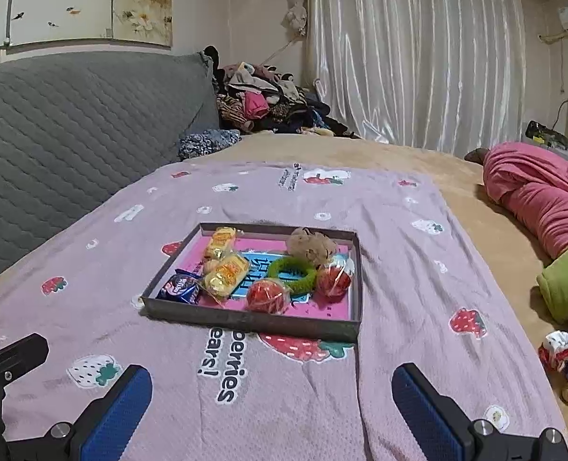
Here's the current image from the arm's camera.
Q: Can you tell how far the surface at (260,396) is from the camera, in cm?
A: 26.1 cm.
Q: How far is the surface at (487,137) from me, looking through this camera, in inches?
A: 90.3 in.
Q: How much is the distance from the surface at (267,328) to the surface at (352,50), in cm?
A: 257.5 cm.
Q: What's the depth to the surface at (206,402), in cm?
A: 25.4 cm.
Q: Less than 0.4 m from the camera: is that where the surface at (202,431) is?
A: Yes.
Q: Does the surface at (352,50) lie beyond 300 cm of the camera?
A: No.
